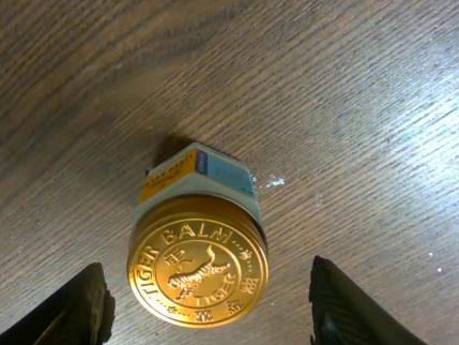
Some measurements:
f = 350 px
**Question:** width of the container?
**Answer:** 3.5 cm

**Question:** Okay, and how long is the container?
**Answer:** 6.0 cm

